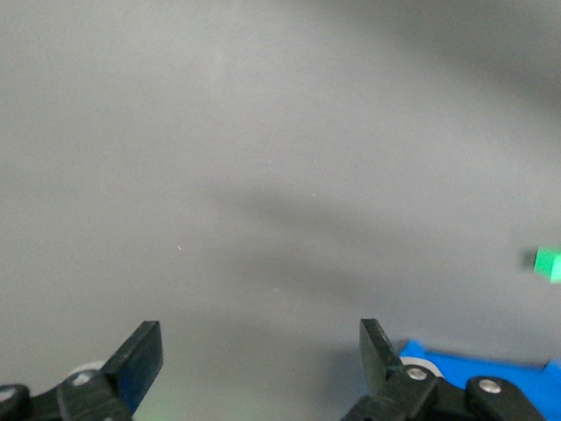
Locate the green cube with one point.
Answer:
(549,264)

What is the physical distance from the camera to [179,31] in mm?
425

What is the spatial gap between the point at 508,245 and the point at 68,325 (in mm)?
709

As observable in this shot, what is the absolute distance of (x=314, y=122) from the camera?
468mm

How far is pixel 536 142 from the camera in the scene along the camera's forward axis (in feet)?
1.621

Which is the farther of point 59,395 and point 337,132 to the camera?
point 337,132

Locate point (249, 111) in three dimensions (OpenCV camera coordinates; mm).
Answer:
(-46, -139, 459)

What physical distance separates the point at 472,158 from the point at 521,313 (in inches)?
11.53

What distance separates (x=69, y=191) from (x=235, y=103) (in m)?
0.263

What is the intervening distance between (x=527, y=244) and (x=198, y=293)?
0.528 m

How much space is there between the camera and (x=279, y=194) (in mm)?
493

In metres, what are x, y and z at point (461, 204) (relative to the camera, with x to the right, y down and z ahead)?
(0.271, -0.014, 0.514)

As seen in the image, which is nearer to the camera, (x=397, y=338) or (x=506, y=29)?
(x=506, y=29)

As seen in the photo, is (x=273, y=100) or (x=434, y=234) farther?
(x=434, y=234)

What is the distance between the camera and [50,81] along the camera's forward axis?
43.3 centimetres

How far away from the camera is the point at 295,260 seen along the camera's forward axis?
52.3 centimetres

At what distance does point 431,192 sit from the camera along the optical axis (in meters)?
0.506

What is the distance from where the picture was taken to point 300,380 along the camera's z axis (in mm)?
584
